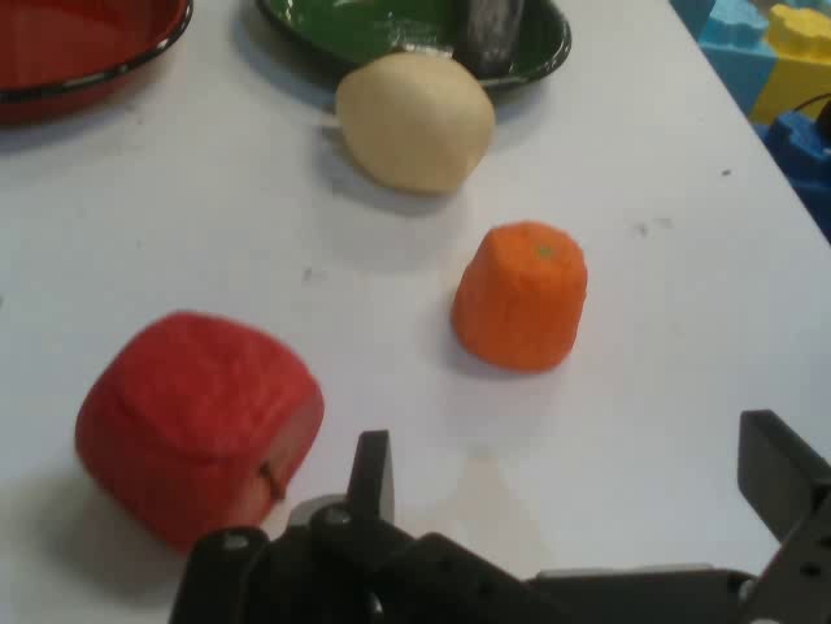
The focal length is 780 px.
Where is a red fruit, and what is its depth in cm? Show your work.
Location: (199, 424)
Opposite edges: (129, 511), (273, 337)
Apparent size = sqrt((273 - 129)^2 + (511 - 337)^2) = 226 px
Actual size ≈ 7.0 cm
Distance from the camera = focal length * actual size / apparent size = 780 * 7.0 / 226 = 24.2 cm
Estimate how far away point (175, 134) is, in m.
0.435
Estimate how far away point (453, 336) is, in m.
0.366
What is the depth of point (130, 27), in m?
0.487
